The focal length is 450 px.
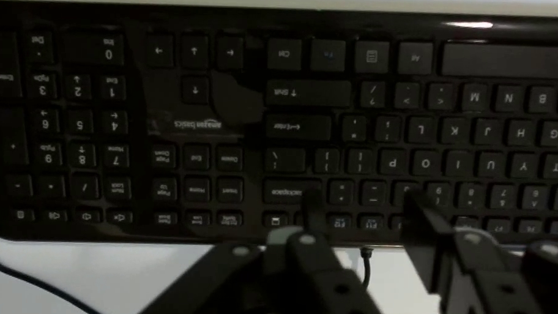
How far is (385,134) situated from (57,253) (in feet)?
0.741

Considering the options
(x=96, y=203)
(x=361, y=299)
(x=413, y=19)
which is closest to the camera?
(x=361, y=299)

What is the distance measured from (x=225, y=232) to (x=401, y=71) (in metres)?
0.138

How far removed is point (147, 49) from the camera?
243 millimetres

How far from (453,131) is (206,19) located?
0.492ft

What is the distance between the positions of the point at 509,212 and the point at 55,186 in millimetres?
268

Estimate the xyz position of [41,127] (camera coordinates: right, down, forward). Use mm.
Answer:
(-133, -16, 252)

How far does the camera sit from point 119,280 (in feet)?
0.993

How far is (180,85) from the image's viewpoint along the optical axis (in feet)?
0.821

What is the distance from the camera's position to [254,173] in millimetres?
260

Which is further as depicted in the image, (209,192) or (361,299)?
(209,192)

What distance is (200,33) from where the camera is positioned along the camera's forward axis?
0.244 m

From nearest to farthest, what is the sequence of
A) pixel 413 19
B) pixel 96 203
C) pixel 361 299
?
pixel 361 299, pixel 413 19, pixel 96 203

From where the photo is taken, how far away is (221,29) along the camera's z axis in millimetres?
244

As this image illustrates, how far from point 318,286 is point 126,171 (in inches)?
7.53

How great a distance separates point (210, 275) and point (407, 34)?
0.188 metres

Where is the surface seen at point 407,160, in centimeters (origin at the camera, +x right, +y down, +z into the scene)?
(7.5, 0.2, 26.0)

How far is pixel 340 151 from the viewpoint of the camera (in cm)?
25.9

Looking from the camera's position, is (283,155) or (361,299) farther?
(283,155)

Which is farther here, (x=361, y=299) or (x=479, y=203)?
(x=479, y=203)

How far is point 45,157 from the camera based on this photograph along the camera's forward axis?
0.256 metres

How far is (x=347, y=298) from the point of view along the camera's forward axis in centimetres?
9.3

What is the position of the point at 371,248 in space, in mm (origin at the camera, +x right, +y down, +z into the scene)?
(58, 58, 280)
